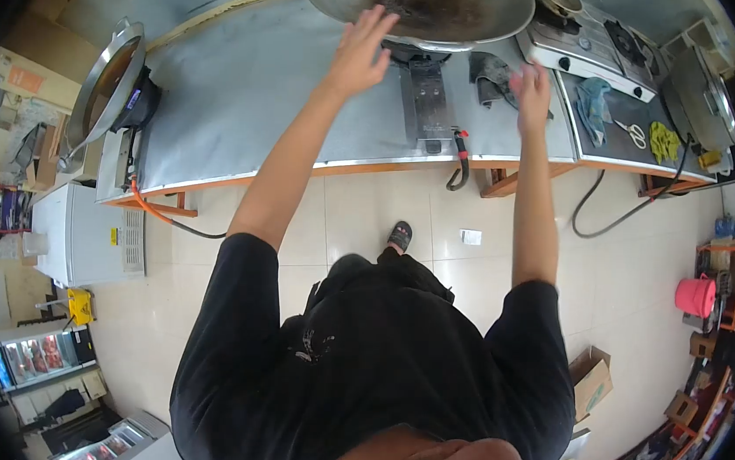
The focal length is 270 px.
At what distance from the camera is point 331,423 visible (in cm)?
18.5

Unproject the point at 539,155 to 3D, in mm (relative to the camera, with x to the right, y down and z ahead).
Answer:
(286, -121, 371)

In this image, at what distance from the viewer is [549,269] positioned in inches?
14.32

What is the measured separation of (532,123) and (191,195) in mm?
1992

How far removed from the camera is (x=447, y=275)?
1.51 metres

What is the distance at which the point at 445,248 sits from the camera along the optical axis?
57.27 inches

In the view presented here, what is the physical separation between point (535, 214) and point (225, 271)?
0.44m

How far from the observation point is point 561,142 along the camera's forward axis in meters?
0.61

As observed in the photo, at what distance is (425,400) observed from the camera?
0.22m

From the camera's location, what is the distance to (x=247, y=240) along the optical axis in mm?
304

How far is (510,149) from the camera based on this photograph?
0.66 m

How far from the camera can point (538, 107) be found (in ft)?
1.19

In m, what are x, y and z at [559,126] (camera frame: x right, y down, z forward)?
(0.568, -0.300, 0.608)

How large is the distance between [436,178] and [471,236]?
1.245 ft

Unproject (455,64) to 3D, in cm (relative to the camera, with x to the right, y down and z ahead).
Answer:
(26.7, -49.5, 67.2)
